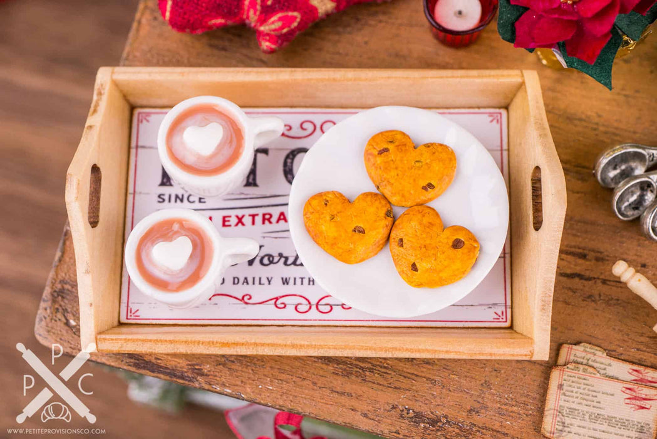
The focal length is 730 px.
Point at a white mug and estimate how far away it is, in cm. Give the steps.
Pixel: (217, 264)
Opposite edges: (125, 263), (257, 253)
Apparent size = √((257 − 125)² + (263 − 253)²) = 132 px
True size ≈ 1.5 cm
Distance = focal length × true size / apparent size = 730 × 1.5 / 132 = 8.3 cm
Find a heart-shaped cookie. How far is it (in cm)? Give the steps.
Pixel: (409, 168)
Opposite edges: (364, 155), (451, 181)
Apparent size = √((451 − 364)² + (181 − 155)²) = 91 px
True size ≈ 1.0 cm
Distance = focal length × true size / apparent size = 730 × 1.0 / 91 = 8.0 cm
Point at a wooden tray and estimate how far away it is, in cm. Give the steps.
Pixel: (318, 91)
Opposite edges: (69, 205), (562, 209)
Apparent size = √((562 − 69)² + (209 − 205)²) = 493 px
True size ≈ 5.8 cm
Distance = focal length × true size / apparent size = 730 × 5.8 / 493 = 8.6 cm
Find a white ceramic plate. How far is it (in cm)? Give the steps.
Pixel: (453, 207)
Opposite edges: (291, 229), (506, 189)
Apparent size = √((506 − 291)² + (229 − 189)²) = 219 px
True size ≈ 2.5 cm
Distance = focal length × true size / apparent size = 730 × 2.5 / 219 = 8.3 cm
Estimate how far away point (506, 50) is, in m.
0.095
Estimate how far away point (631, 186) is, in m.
0.089
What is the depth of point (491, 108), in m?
0.091
